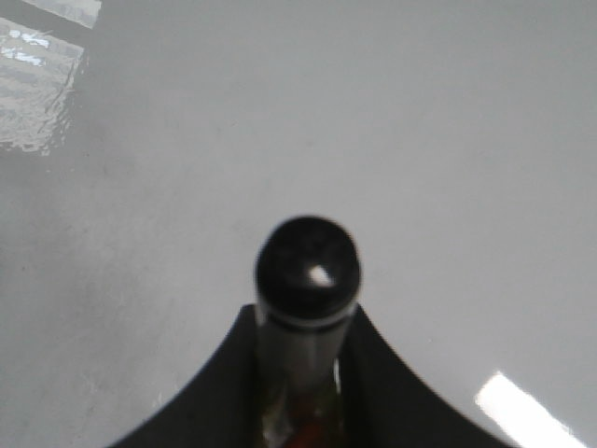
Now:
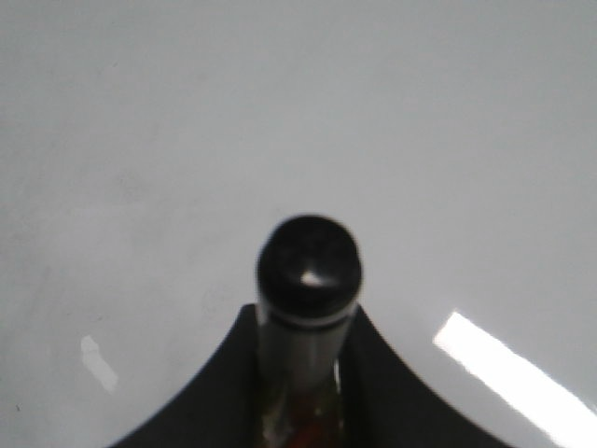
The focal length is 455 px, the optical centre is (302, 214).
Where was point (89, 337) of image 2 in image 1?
hidden
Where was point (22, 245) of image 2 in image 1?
[152, 275]
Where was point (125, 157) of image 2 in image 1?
[240, 208]
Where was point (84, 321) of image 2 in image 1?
[202, 350]
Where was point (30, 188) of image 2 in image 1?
[159, 225]
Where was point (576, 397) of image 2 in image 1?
out of view
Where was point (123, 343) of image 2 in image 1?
hidden
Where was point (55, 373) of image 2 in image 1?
hidden
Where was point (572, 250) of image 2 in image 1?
out of view
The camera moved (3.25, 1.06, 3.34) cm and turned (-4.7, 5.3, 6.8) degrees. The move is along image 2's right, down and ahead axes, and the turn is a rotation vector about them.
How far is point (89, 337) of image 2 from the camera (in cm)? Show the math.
Match in image 1: hidden, so can't triangulate
Depth: about 20.9 cm
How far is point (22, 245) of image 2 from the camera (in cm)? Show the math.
Match in image 1: (152, 275)
Lens distortion: small
Without the rotation = (152, 275) rotated by (4.7, -5.3, -6.8) degrees = (112, 259)
Disparity in x = 112 - 22 = 90 px
Pixels from centre = 112 - 302 = -190 px
Depth = (focal length * move right - pixels from centre * move ahead) / disparity = (455 * 3.25 - (-190) * 3.34) / 90 = (1478.75 - (-634.6)) / 90 = 2113.35 / 90 = 23.5 cm
